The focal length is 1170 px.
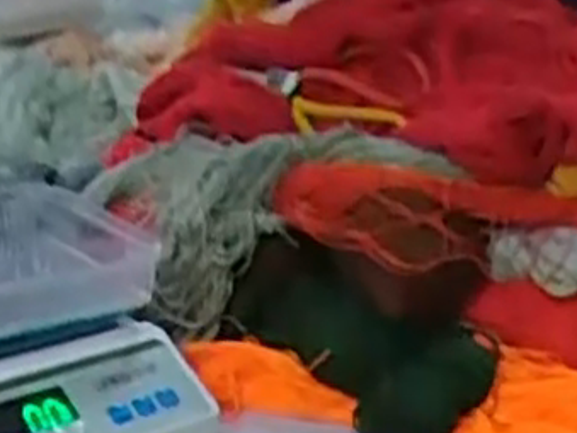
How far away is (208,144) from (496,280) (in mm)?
244

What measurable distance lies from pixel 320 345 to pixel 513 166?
0.184 m

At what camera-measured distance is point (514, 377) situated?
29.12 inches

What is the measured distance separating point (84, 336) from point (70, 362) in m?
0.024

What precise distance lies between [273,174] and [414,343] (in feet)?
0.557

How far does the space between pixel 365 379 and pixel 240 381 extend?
87mm

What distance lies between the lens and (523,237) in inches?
31.12

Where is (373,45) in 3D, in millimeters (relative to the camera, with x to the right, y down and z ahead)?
(63, -127, 876)

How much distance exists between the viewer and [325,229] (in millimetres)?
780

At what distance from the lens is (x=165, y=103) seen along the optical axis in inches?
36.31

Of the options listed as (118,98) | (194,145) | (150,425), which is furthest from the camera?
(118,98)

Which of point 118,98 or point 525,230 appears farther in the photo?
point 118,98

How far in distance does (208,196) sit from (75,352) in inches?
6.10

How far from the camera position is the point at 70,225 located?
840 millimetres

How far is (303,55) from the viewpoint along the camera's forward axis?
91.6 centimetres

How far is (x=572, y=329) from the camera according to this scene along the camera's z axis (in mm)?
766

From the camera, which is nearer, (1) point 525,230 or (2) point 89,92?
(1) point 525,230

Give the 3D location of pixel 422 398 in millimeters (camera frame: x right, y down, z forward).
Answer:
(84, 114, 725)

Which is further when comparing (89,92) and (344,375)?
(89,92)

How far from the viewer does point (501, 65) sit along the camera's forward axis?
83.1 centimetres

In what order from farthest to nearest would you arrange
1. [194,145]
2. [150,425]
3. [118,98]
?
[118,98]
[194,145]
[150,425]

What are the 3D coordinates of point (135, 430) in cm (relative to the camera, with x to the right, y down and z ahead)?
(-8.7, 12.2, 68.0)

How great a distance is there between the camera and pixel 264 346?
777 mm
